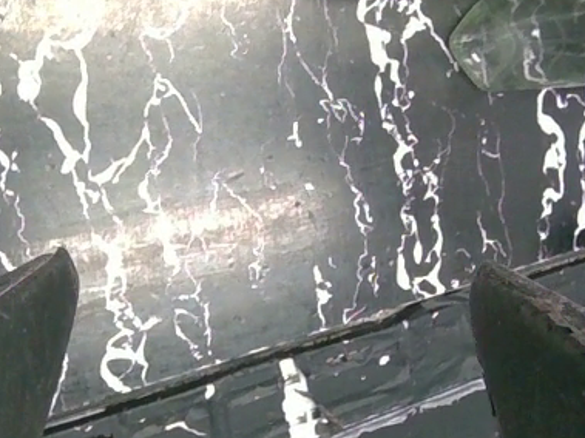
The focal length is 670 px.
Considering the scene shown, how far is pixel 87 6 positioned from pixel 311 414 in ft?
0.961

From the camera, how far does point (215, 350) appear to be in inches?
16.41

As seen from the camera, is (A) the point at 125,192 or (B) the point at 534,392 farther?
(A) the point at 125,192

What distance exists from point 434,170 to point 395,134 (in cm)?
4.2

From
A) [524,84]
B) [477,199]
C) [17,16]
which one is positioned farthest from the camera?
[477,199]

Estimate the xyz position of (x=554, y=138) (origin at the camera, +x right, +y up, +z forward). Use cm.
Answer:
(20.4, 6.3, 51.9)

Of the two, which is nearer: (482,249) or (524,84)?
(524,84)

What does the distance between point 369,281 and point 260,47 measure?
6.85 inches

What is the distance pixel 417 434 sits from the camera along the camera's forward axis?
49.5 cm

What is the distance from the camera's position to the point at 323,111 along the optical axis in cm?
42.7

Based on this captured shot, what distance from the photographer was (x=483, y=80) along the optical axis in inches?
18.80

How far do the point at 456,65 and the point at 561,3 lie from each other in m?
0.093

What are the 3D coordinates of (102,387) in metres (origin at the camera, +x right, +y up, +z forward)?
(-0.110, -0.097, 0.388)

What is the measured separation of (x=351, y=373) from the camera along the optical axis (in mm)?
465

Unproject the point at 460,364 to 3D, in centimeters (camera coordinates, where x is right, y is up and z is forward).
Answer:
(12.5, -10.9, 50.7)

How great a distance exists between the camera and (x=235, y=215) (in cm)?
41.0

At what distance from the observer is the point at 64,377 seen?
0.378 meters

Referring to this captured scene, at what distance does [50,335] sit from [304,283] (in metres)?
0.309

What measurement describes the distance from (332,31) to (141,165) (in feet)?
0.490

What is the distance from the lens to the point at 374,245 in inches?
18.03

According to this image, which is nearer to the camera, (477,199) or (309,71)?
(309,71)

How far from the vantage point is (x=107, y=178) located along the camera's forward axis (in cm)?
37.3

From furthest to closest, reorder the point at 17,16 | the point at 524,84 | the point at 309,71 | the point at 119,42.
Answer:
the point at 524,84 > the point at 309,71 > the point at 119,42 > the point at 17,16
